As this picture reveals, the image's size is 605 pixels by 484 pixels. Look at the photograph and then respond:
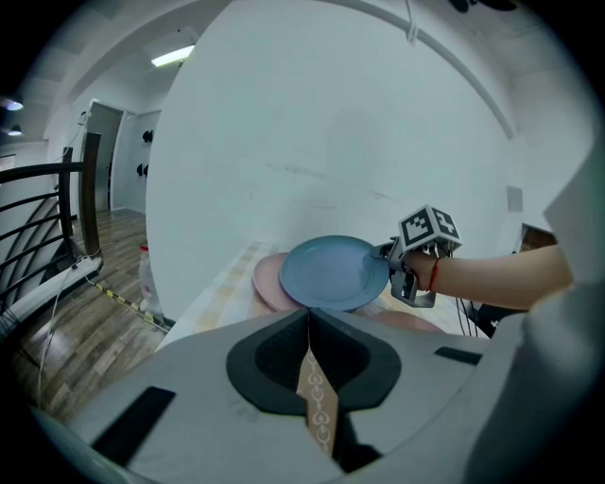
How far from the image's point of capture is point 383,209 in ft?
1.680

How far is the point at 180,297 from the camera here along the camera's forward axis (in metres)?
0.592

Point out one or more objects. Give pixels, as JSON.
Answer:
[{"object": "blue plate", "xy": [332, 272]}]

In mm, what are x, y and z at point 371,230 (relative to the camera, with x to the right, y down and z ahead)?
(264, -41, 535)

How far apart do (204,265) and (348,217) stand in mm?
630

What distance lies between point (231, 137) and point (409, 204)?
0.738m

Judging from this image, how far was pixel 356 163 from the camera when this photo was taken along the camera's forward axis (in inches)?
18.02

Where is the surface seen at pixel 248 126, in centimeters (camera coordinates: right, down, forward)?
(-20.0, -40.0, 40.0)

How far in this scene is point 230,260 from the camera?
538 mm

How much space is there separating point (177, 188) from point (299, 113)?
1.795ft

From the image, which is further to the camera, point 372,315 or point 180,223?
point 180,223

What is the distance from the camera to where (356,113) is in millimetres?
399

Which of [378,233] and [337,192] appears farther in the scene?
[378,233]

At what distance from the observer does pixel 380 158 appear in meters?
0.453

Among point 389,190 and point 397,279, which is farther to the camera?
point 389,190

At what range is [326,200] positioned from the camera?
1.624 feet

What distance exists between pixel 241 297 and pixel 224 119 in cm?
58.9

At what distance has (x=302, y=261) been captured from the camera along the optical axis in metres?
0.365
